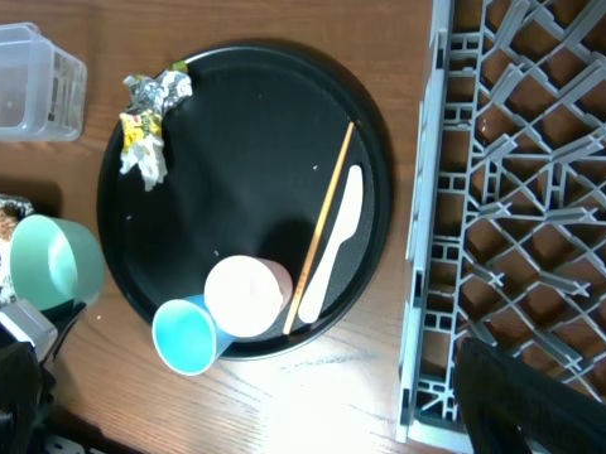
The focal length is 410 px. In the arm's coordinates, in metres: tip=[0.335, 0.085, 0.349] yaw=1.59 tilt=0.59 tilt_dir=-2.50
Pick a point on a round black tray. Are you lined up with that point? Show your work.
Round black tray: pixel (254, 133)
Where the gripper would land: (370, 272)
Offset right in the image ≈ -0.130 m
Offset up in the image ≈ 0.158 m
Image right, in the arm's axes = (cos(yaw), sin(yaw)) = (cos(1.59), sin(1.59)) = (-0.019, 1.000)
Image up, in the arm's axes = (-sin(yaw), cos(yaw)) = (-1.000, -0.019)
Move = offset right * image right + offset up * image up = -0.130 * (-0.019, 1.000) + 0.158 * (-1.000, -0.019) = (-0.156, -0.133) m
New position = tip + move = (0.335, 0.085) + (-0.156, -0.133) = (0.179, -0.048) m
Length of the move = sqrt((-0.156)^2 + (-0.133)^2) = 0.205 m
Lined up (within 0.02 m)? 0.205 >= 0.02, so no
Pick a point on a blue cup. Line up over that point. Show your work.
Blue cup: pixel (192, 342)
Where the gripper would land: (370, 272)
Offset right in the image ≈ -0.173 m
Offset up in the image ≈ -0.073 m
Image right, in the arm's axes = (cos(yaw), sin(yaw)) = (cos(1.59), sin(1.59)) = (-0.019, 1.000)
Image up, in the arm's axes = (-sin(yaw), cos(yaw)) = (-1.000, -0.019)
Move = offset right * image right + offset up * image up = -0.173 * (-0.019, 1.000) + (-0.073) * (-1.000, -0.019) = (0.076, -0.172) m
New position = tip + move = (0.335, 0.085) + (0.076, -0.172) = (0.411, -0.087) m
Length of the move = sqrt(0.076^2 + (-0.172)^2) = 0.188 m
Lined up before the move (within 0.02 m)? 0.188 >= 0.02, so no
